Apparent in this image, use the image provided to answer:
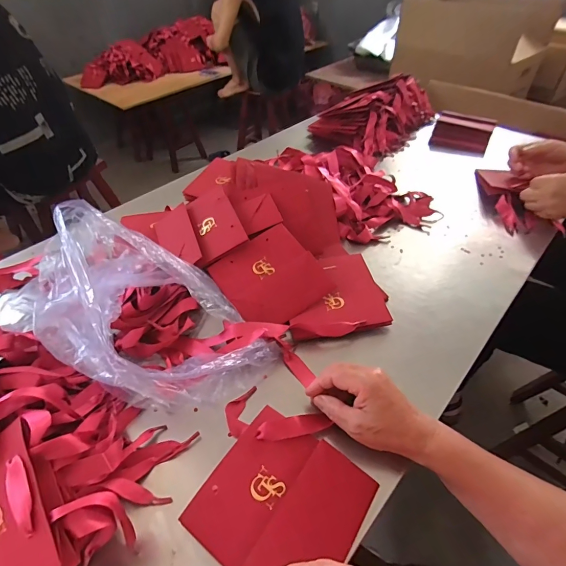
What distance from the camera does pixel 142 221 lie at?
2.174ft

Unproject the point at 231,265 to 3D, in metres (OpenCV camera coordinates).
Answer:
(-0.079, -0.028, 0.554)

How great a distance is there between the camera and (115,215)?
694 mm

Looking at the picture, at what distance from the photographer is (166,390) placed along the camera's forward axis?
398 millimetres

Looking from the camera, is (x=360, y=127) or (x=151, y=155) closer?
(x=360, y=127)

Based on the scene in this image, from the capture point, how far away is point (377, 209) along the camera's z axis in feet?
2.311

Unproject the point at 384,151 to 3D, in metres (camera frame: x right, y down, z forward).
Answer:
(0.249, -0.325, 0.893)

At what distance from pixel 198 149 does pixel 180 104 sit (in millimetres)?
322

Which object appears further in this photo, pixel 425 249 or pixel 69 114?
pixel 69 114

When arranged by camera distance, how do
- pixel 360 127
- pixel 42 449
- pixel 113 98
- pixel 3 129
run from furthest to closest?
pixel 113 98, pixel 3 129, pixel 360 127, pixel 42 449

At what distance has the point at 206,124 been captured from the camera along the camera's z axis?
2585 millimetres

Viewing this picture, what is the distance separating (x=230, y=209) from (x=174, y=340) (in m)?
0.226

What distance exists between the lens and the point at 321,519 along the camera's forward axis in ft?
1.126

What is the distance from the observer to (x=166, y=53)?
7.876 feet

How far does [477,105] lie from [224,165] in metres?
1.208

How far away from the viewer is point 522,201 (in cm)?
71.1

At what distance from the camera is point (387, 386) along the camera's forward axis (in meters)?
0.379

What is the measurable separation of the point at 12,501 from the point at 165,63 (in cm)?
275.0

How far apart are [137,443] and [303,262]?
1.065ft

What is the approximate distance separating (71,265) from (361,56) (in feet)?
8.263

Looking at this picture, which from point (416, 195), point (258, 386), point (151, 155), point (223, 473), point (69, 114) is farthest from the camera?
point (151, 155)

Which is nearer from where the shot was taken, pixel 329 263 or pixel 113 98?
pixel 329 263

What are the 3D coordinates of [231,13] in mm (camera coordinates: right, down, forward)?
(-260, -1353, 1772)
